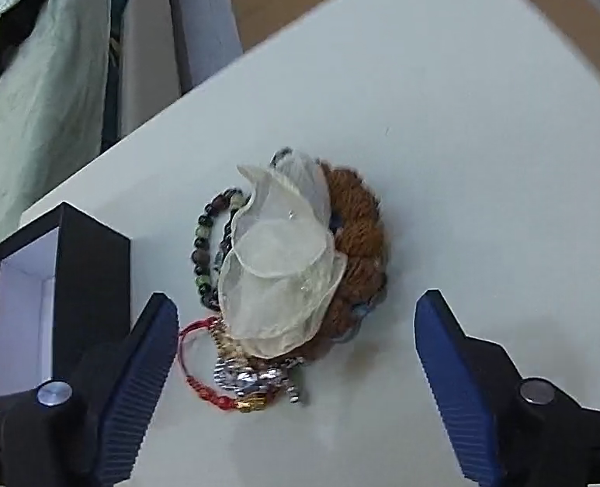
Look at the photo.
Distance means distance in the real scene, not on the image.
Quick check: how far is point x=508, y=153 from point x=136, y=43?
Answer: about 84.3 cm
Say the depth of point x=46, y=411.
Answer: about 7.1 cm
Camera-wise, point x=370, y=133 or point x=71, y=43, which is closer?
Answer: point x=370, y=133
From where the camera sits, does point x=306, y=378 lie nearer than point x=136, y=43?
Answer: yep
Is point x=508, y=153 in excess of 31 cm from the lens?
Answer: nope
